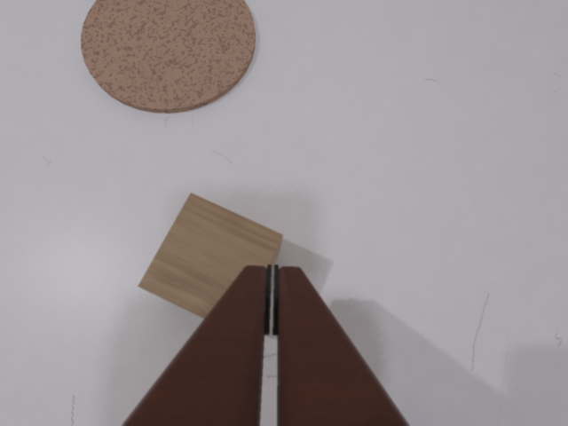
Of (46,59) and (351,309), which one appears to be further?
(46,59)

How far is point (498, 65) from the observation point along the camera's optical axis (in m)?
0.209

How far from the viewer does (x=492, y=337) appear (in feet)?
0.549

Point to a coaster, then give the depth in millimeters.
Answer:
(168, 51), 198 millimeters

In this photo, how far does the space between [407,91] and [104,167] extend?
0.166 metres

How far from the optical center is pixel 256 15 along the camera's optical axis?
0.695 feet

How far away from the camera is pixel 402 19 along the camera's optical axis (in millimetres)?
216

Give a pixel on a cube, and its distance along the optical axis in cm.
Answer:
[207, 255], 13.3 cm

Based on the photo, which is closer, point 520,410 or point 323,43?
point 520,410

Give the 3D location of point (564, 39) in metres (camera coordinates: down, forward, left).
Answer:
(-0.103, 0.216, -0.166)

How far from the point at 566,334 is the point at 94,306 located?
217mm

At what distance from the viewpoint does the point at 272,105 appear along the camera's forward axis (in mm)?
196

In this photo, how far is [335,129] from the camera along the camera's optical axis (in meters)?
0.194

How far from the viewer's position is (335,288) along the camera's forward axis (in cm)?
17.1

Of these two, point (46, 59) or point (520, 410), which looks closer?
point (520, 410)

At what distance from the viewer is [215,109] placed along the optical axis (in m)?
0.194

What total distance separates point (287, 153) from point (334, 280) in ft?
0.226

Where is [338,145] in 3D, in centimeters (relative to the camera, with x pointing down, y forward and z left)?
(-3.6, 19.1, -2.9)
